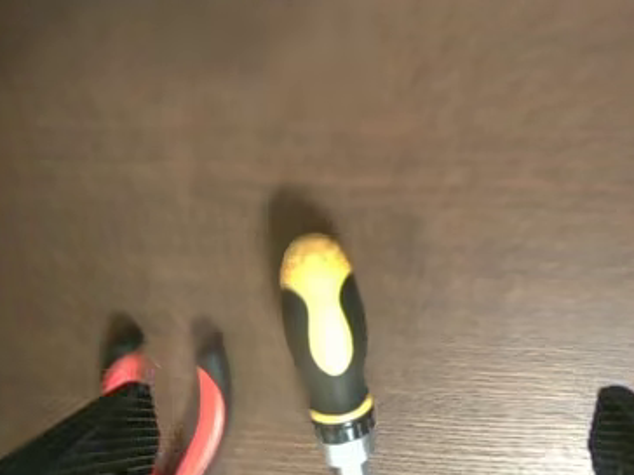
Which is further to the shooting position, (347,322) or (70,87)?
(70,87)

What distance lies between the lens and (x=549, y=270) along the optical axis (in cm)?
21.2

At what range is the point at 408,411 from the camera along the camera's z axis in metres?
0.227

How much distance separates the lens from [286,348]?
231mm

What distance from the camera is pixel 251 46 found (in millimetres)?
216

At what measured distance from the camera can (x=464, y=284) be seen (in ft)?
0.712

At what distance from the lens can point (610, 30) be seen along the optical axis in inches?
7.73

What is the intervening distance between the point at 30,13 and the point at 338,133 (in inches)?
5.08

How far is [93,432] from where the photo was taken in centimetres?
8.0

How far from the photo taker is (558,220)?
0.209 meters

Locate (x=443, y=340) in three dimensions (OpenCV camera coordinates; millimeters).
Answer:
(50, 40, 221)

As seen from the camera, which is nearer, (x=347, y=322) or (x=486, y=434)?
(x=347, y=322)

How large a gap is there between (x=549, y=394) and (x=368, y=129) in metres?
0.126

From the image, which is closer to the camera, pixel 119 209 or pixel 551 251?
pixel 551 251

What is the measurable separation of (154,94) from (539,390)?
0.625 feet

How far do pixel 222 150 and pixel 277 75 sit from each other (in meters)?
0.036

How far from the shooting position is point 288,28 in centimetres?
21.3

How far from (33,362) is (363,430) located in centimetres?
13.9

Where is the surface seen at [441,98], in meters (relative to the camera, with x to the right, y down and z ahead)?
(0.048, -0.053, 0.208)

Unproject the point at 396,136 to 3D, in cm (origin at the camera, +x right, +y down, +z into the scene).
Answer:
(3.1, -3.9, 21.3)

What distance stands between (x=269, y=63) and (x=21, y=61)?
98 mm
